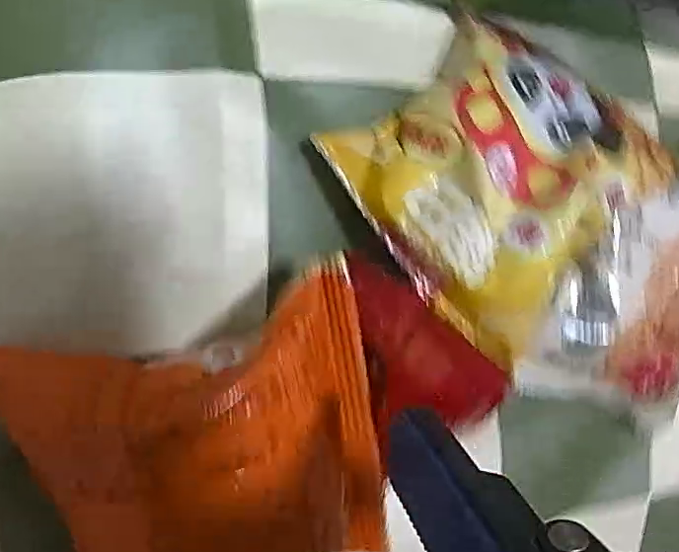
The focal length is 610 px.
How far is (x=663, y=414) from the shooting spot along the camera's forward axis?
202 millimetres

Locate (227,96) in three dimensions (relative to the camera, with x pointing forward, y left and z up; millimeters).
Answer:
(151, 28, 47)

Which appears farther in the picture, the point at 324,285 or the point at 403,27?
the point at 403,27

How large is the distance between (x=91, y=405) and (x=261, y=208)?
0.07 meters

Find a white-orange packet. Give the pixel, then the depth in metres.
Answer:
(630, 302), 0.183 metres

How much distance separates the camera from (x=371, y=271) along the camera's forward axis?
0.516 ft

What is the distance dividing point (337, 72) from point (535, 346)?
96mm

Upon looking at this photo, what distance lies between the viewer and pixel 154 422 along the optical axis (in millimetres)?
133

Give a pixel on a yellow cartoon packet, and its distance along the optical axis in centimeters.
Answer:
(491,174), 16.3 centimeters

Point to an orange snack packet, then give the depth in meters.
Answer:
(205, 460), 0.132 meters

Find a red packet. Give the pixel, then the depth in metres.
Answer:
(432,352), 0.154 metres

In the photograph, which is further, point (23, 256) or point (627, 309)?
point (627, 309)

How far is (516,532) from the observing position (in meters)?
0.08

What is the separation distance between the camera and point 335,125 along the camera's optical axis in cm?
16.1

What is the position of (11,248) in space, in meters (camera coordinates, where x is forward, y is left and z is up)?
(0.133, 0.080, 0.006)

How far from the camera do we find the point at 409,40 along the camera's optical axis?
0.557ft

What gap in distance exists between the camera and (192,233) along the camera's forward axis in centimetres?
14.8

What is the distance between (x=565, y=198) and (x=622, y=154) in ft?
0.11

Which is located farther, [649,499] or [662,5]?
[649,499]

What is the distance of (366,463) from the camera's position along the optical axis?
0.456 ft

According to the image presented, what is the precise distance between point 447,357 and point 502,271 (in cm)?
2.9
